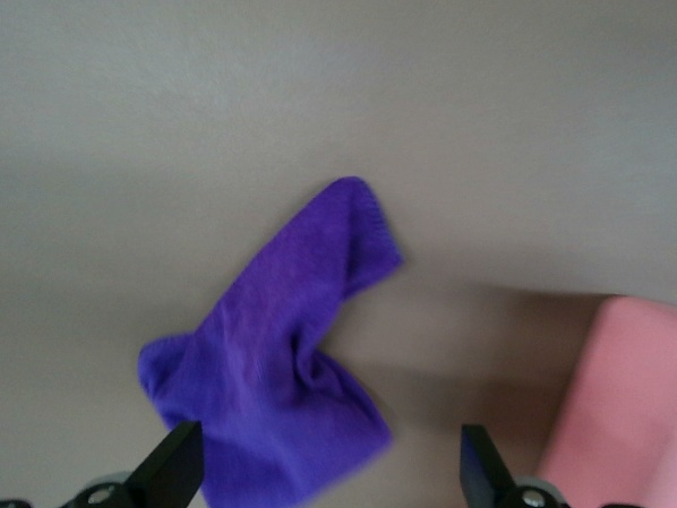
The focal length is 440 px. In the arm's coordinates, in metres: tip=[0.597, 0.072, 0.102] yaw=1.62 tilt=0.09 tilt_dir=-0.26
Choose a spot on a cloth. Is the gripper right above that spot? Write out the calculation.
Cloth: at (284, 375)
Spot straight below the gripper: (350, 333)
Error right in the image ≈ -0.034 m
Error up in the image ≈ -0.009 m
Image right, in the arm's axes = (cos(yaw), sin(yaw)) = (cos(1.62), sin(1.62)) = (-0.049, 0.999)
Image up, in the arm's axes = (-sin(yaw), cos(yaw)) = (-0.999, -0.049)
Move = error right × image right + error up × image up = -0.034 × (-0.049, 0.999) + (-0.009) × (-0.999, -0.049) = (0.011, -0.034) m
Goal = tip + move = (0.597, 0.072) + (0.011, -0.034) = (0.608, 0.038) m
Distance to move = √(0.011² + (-0.034)²) = 0.036 m
Lined up (within 0.02 m)? 0.036 ≥ 0.02, so no
